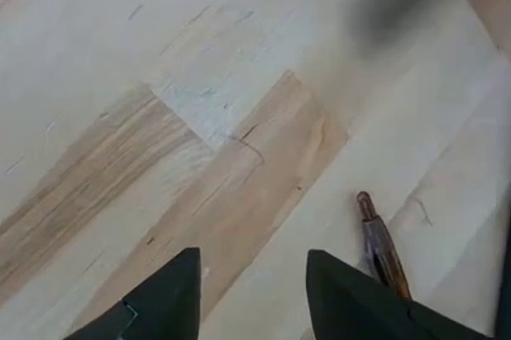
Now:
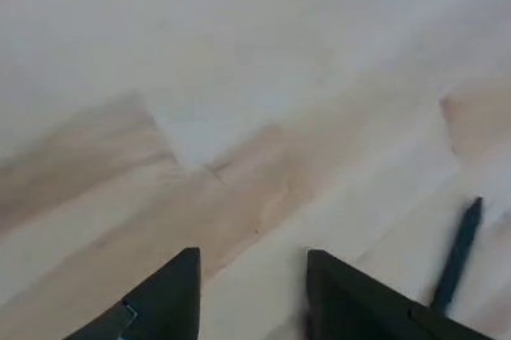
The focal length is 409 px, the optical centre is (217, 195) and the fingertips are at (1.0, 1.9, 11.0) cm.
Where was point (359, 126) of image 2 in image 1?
[381, 50]
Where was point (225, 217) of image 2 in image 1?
[263, 182]
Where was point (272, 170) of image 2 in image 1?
[300, 122]
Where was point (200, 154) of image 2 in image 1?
[222, 126]
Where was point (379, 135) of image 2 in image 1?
[406, 54]
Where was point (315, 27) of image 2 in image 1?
out of view
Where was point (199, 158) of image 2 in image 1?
[222, 130]
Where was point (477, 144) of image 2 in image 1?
out of view
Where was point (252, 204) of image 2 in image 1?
[287, 162]
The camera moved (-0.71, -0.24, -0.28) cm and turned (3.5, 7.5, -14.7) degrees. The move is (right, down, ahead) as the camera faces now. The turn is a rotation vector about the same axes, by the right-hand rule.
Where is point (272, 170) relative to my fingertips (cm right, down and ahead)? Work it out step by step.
In image 1: (300, 122)
Lens distortion: small
With the camera's turn undone = (300, 122) rotated by (-3.5, -7.5, 14.7) degrees = (258, 164)
Shift in x = 258 - 272 = -14 px
Pixels from centre = 258 - 217 = 41 px
Depth = (focal length × move right - pixels from centre × move ahead) / shift = (409 × (-0.71) - 41 × (-0.28)) / (-14) = (-290.39 - (-11.48)) / (-14) = -278.91 / (-14) = 19.9 cm
Right of the camera = (x - centre x) × depth / focal length = (272 - 217) × 19.9 / 409 = 2.7 cm
Down from the camera = (y - centre y) × depth / focal length = (170 - 195) × 19.9 / 409 = -1.2 cm
From the fingertips = (right, down, depth) - fingertips = (2.7, -1.2, 19.9) - (1.0, 1.9, 11.0) = (1.7, -3.1, 8.9) cm
Would the fingertips close on that exact spot? no
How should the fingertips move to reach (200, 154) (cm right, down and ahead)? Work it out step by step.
In image 1: (222, 126)
Lens distortion: small
With the camera's turn undone = (222, 126) rotated by (-3.5, -7.5, 14.7) degrees = (183, 148)
Shift in x = 183 - 200 = -17 px
Pixels from centre = 183 - 217 = -34 px
Depth = (focal length × move right - pixels from centre × move ahead) / shift = (409 × (-0.71) - (-34) × (-0.28)) / (-17) = (-290.39 - 9.52) / (-17) = -299.91 / (-17) = 17.6 cm
Right of the camera = (x - centre x) × depth / focal length = (200 - 217) × 17.6 / 409 = -0.7 cm
Down from the camera = (y - centre y) × depth / focal length = (154 - 195) × 17.6 / 409 = -1.8 cm
From the fingertips = (right, down, depth) - fingertips = (-0.7, -1.8, 17.6) - (1.0, 1.9, 11.0) = (-1.7, -3.7, 6.6) cm
Would the fingertips close on that exact spot? no
